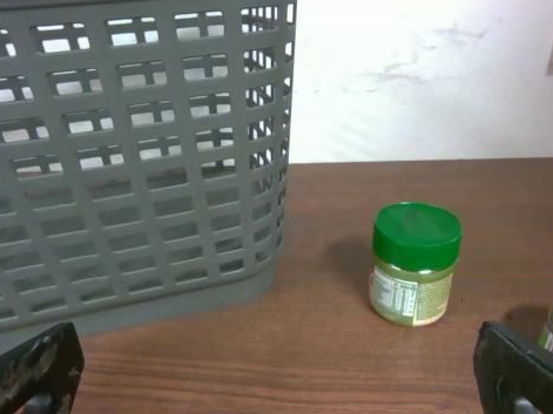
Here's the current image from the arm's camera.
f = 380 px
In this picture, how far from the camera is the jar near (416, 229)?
Roughly 29.4 centimeters.
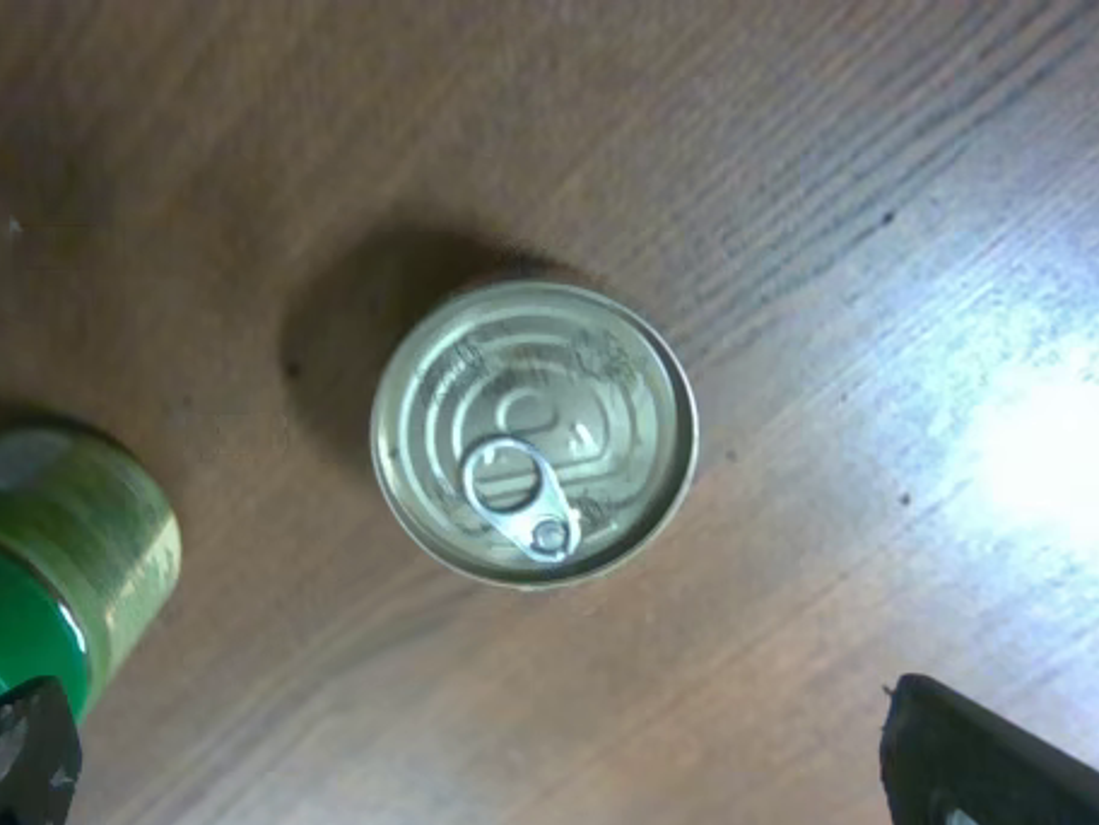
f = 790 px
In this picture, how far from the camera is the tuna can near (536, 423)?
Roughly 18.4 centimeters.
